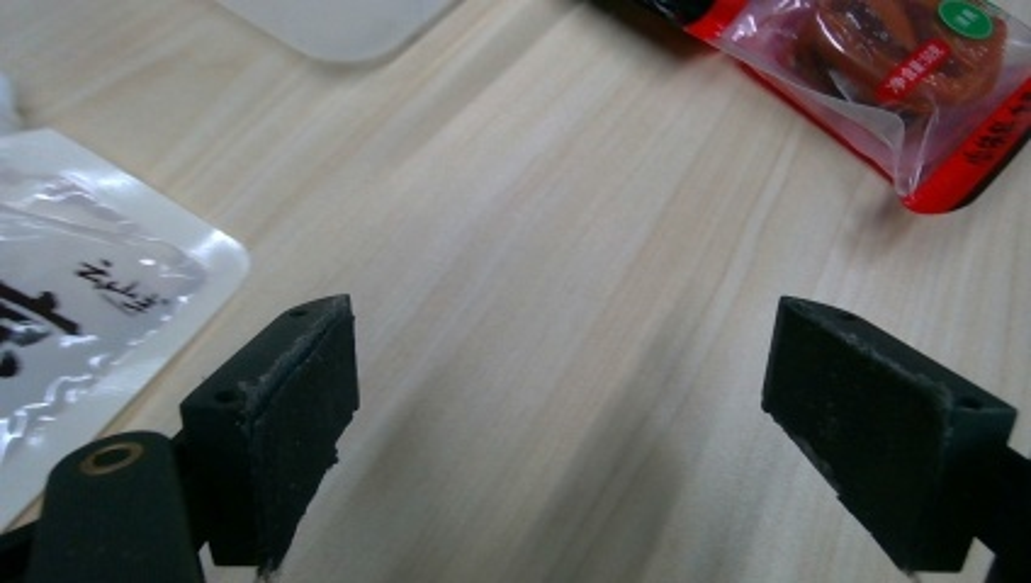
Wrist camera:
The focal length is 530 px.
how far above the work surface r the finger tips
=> 1.7 cm
